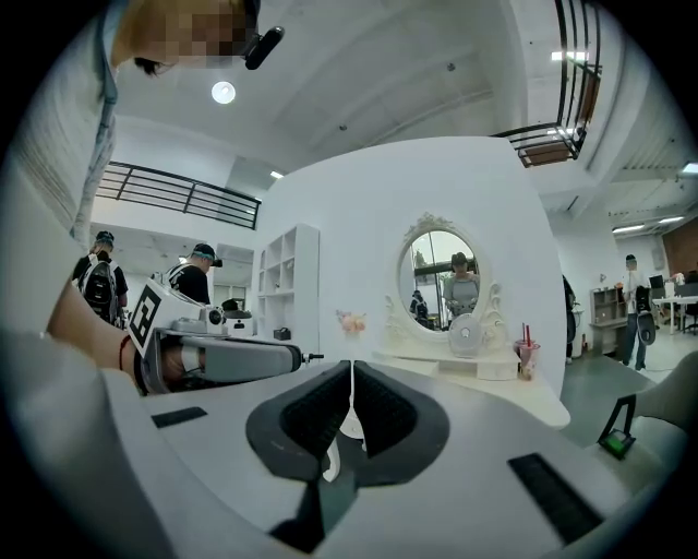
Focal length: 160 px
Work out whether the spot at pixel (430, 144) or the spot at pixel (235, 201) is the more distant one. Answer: The spot at pixel (235, 201)
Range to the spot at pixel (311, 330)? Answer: 1382 millimeters
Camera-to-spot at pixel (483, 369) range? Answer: 529 millimeters
